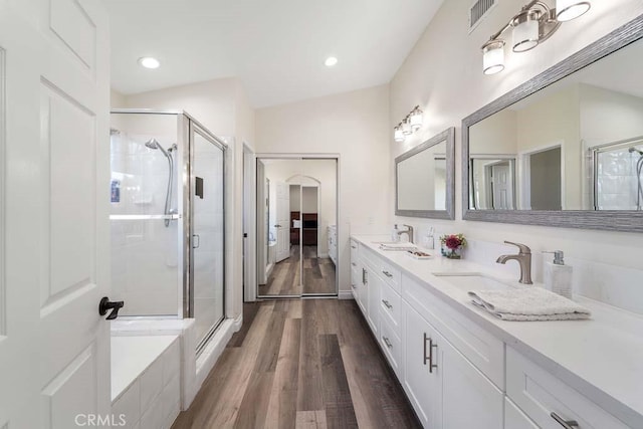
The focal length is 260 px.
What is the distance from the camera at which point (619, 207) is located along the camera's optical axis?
962mm

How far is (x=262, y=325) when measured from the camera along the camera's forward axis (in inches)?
114

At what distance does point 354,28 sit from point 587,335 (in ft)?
8.35

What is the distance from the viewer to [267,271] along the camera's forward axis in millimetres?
4211

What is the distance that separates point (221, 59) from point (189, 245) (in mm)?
1674

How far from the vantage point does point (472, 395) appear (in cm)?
98

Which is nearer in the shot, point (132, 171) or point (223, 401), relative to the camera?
point (223, 401)

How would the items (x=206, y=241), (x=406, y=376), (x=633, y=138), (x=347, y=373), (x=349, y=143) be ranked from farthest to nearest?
(x=349, y=143) → (x=206, y=241) → (x=347, y=373) → (x=406, y=376) → (x=633, y=138)

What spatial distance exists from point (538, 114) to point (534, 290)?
88cm

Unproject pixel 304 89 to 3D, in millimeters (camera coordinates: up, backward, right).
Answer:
(1592, -3318, -212)

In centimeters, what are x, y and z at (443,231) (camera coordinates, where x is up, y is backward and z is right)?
(-15, -229, 108)

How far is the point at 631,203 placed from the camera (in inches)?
36.5

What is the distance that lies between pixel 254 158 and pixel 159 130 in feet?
3.88

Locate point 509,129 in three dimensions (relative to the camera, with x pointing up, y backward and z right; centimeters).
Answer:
(49, -150, 109)

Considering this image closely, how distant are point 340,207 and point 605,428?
10.4 ft

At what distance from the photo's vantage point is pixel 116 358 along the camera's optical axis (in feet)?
4.70

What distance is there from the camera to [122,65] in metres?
2.22

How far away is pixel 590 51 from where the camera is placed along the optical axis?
1.05 meters

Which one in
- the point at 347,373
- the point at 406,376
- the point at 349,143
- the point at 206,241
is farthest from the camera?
the point at 349,143

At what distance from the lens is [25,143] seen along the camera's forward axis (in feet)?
2.01

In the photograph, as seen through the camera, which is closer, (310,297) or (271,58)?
(271,58)

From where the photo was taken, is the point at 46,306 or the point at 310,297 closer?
the point at 46,306

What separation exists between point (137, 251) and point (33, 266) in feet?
7.27
